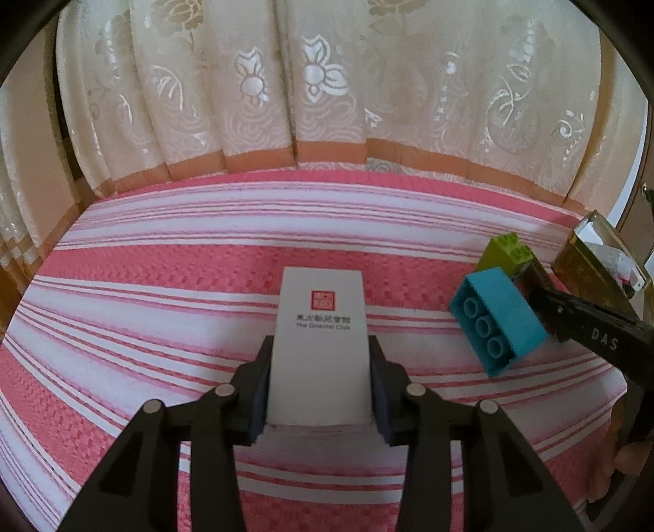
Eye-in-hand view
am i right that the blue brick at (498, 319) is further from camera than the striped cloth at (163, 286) No.
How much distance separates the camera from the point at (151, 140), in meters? 0.252 m.
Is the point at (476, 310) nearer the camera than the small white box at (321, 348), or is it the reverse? The small white box at (321, 348).
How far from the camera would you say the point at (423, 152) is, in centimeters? 28.3 cm.
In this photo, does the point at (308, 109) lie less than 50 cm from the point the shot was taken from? Yes.
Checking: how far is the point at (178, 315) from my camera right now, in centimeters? 15.3 cm.
